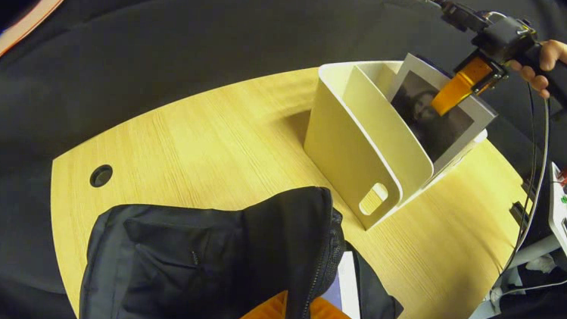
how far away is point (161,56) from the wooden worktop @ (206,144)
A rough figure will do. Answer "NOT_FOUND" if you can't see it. ~25 cm
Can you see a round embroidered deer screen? No
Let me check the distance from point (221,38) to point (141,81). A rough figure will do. ~20 cm
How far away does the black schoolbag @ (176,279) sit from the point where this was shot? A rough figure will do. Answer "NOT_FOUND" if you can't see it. ~29 cm
